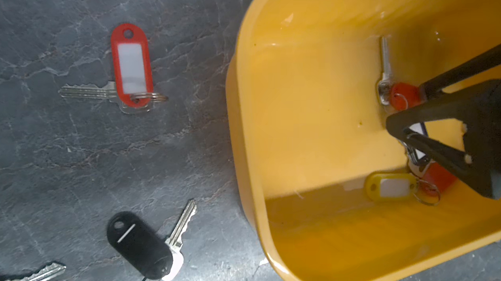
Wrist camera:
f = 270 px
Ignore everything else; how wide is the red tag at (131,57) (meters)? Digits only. 0.022
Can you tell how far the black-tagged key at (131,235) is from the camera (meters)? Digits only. 0.170
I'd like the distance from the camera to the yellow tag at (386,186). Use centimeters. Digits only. 22.1
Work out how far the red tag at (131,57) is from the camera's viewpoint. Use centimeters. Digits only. 16.8
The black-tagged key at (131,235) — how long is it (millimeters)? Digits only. 50
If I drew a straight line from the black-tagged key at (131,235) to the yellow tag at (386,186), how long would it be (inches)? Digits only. 8.0
